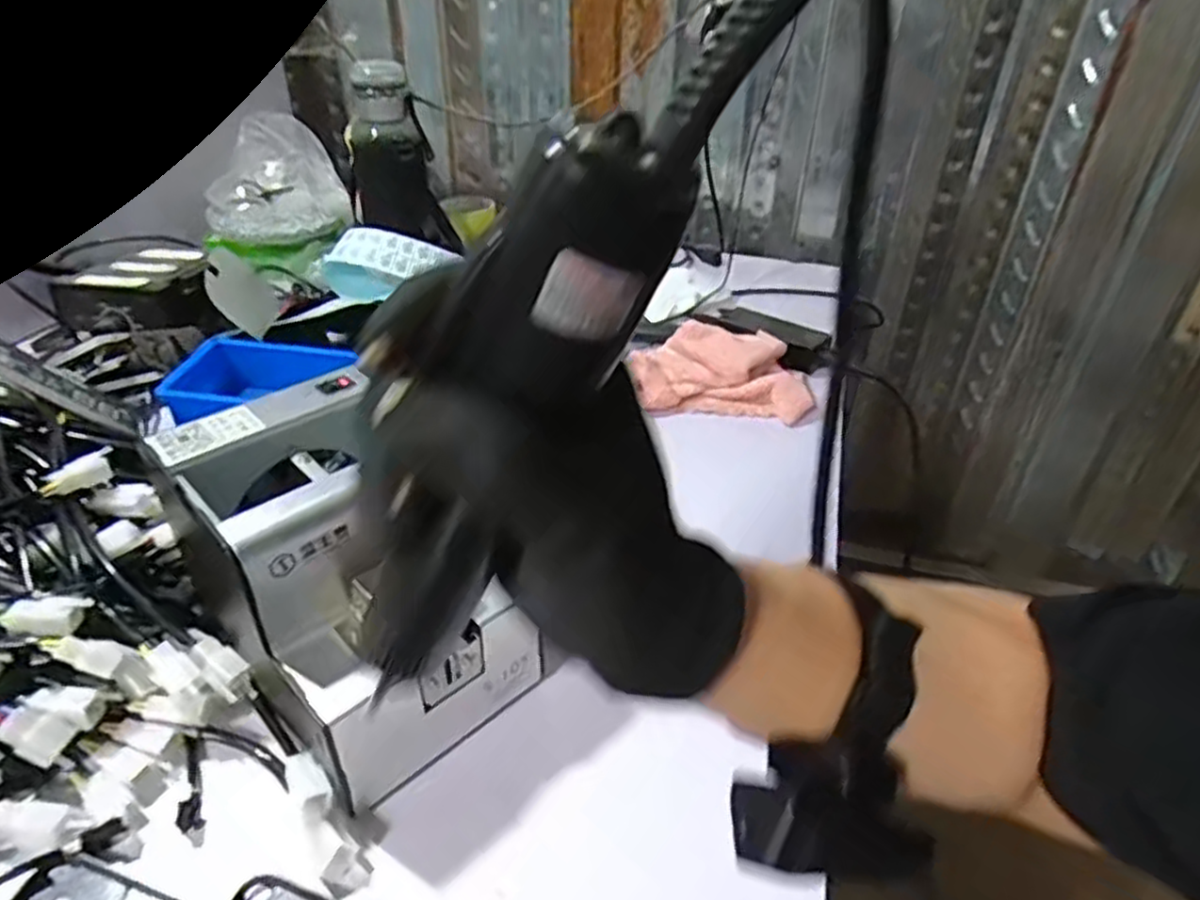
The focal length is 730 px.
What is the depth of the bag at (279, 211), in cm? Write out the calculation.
Edges: (308, 127), (241, 258)
Physical size ≈ 19.1 cm
Size in the image = √((308 - 241)² + (258 - 127)²) = 147 px
Distance = focal length · physical size / size in the image = 730 · 19.1 / 147 = 94.9 cm
